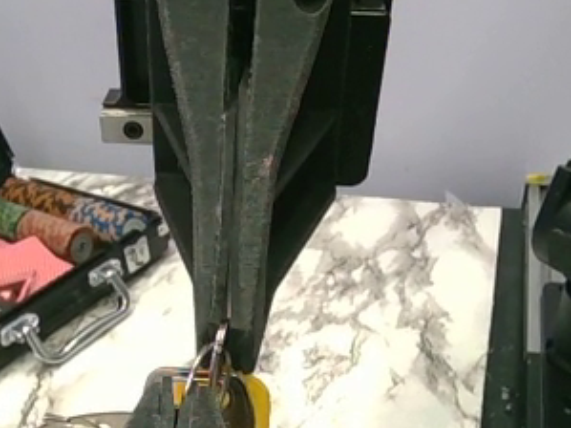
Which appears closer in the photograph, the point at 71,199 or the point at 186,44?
the point at 186,44

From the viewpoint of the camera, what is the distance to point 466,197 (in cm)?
83.8

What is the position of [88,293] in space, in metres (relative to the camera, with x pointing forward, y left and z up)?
(0.609, 0.164, -0.066)

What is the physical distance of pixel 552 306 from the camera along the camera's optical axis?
0.603 meters

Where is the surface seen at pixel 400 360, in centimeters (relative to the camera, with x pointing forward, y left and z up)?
(55.7, -8.4, -10.9)

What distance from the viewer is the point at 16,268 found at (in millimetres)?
632

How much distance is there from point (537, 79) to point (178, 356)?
450 mm

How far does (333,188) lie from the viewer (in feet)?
0.695

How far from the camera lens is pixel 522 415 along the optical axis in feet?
1.661

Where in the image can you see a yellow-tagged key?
[251, 402]

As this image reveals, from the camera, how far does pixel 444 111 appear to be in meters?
0.802

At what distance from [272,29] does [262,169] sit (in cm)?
3.0

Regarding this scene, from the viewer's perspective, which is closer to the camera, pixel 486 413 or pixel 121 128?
pixel 121 128

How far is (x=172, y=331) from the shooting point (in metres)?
0.594

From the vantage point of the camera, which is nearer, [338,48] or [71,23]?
[338,48]

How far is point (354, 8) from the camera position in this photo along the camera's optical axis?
19.4 cm

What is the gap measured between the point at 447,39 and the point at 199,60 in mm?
645

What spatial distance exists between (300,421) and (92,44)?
54.1 centimetres
